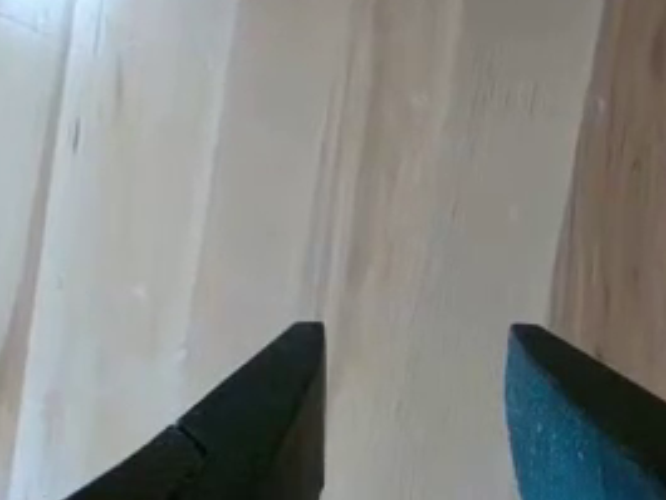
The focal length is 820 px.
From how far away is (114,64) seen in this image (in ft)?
1.102

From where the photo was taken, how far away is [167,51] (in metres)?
0.321

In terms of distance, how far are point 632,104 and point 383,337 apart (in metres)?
0.108

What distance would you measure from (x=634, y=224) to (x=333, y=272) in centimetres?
10.2

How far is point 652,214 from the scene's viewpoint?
0.227 m

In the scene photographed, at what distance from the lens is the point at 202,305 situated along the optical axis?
0.313 m

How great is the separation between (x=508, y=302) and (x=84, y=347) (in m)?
0.188

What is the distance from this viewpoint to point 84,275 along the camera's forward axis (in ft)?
1.136

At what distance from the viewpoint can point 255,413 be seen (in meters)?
0.078

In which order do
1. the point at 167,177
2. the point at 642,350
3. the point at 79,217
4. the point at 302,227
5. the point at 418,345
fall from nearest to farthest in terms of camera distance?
the point at 642,350 < the point at 418,345 < the point at 302,227 < the point at 167,177 < the point at 79,217

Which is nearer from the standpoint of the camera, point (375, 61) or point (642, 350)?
point (642, 350)

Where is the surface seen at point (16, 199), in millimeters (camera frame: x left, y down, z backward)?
(143, -23, -369)

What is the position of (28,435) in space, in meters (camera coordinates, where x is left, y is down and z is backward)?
(0.135, 0.082, -0.366)

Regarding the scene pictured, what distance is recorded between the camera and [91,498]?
0.209 ft

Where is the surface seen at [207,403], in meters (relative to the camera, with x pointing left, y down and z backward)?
(0.012, 0.015, -0.081)

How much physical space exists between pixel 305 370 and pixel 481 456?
0.181 m

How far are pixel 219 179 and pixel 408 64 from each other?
8.7 cm

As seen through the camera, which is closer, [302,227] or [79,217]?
[302,227]

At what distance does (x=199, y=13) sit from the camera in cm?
31.2

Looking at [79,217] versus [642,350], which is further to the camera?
[79,217]

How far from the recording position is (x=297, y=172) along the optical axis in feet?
0.950

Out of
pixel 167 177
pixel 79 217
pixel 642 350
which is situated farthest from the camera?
pixel 79 217

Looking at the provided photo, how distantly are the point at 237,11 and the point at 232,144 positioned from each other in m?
0.050
